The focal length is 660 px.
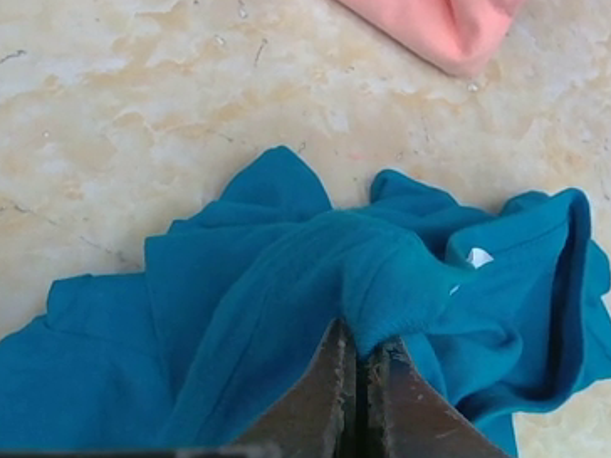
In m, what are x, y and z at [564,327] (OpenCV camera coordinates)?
(0.124, 0.047, 0.303)

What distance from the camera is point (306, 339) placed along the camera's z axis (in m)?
0.162

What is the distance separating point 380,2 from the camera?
14.89 inches

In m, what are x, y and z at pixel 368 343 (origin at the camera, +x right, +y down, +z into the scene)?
(0.013, 0.023, 0.129)

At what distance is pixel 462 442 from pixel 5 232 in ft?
0.793

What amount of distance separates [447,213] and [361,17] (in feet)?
0.459

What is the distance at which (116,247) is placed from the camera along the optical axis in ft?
0.957

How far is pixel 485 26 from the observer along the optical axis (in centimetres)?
38.3

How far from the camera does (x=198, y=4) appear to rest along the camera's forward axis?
0.350 meters

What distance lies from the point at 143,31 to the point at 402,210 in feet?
0.508

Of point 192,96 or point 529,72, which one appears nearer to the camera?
point 192,96

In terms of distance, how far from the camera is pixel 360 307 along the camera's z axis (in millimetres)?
141

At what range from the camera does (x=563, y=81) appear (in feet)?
1.526

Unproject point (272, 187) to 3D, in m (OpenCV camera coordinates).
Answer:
(-0.015, -0.019, 0.308)

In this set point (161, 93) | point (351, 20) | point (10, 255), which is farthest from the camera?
point (351, 20)

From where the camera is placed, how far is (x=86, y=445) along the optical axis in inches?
9.61

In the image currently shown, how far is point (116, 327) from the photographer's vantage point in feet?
0.862

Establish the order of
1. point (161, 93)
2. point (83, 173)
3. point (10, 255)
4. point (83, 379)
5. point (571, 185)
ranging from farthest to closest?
point (571, 185) > point (161, 93) > point (83, 173) > point (10, 255) > point (83, 379)

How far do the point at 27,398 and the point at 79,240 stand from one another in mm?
72

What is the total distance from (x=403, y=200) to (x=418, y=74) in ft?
0.343

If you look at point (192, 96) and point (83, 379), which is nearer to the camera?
point (83, 379)

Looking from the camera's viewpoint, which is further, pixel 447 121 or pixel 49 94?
pixel 447 121

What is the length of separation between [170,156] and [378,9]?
15.5 cm
